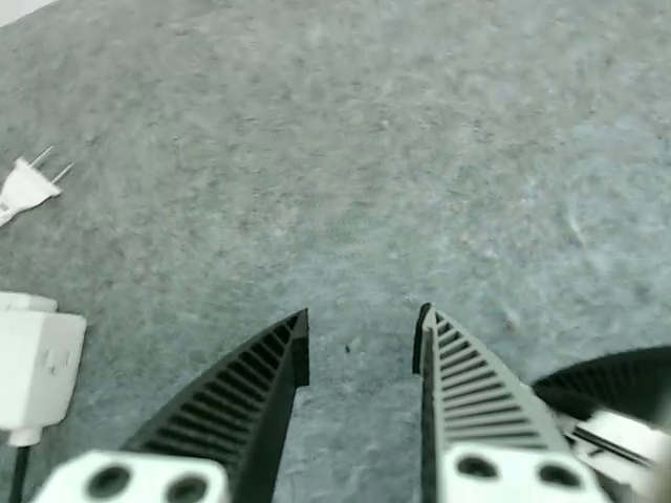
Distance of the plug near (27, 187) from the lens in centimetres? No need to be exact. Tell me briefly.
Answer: I'd say 24 centimeters.
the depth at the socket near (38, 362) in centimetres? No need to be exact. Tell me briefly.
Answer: The depth is 20 centimeters.
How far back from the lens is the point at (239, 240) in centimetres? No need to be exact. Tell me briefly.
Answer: The depth is 22 centimeters.
